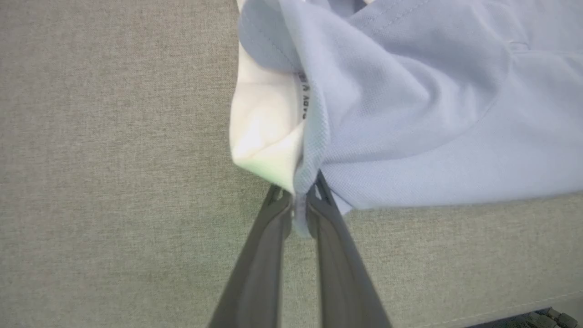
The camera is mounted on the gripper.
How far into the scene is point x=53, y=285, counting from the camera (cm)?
12.5cm

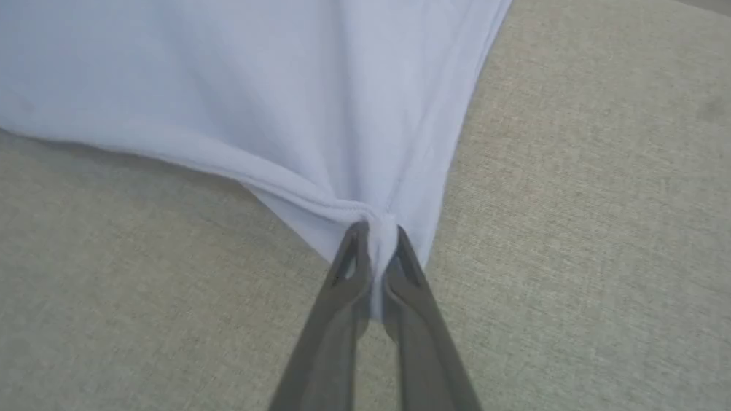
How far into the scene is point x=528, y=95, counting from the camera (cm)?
19.7cm

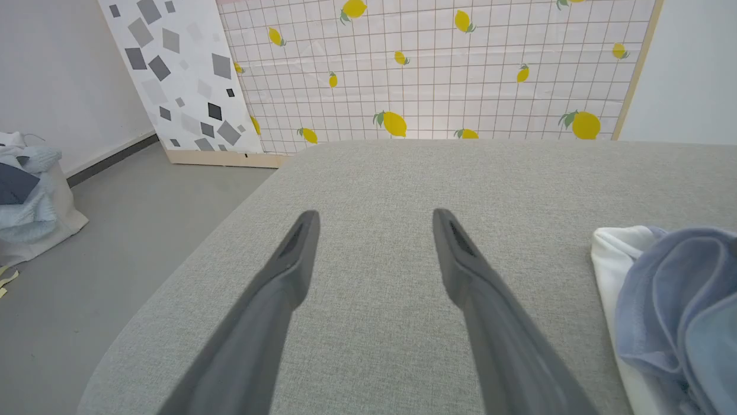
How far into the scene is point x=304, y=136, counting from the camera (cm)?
110.1cm

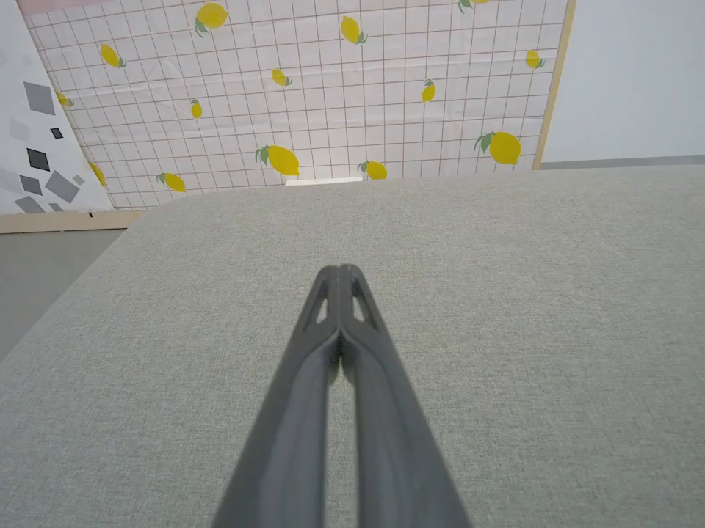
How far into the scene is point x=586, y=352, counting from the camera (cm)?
23.9cm

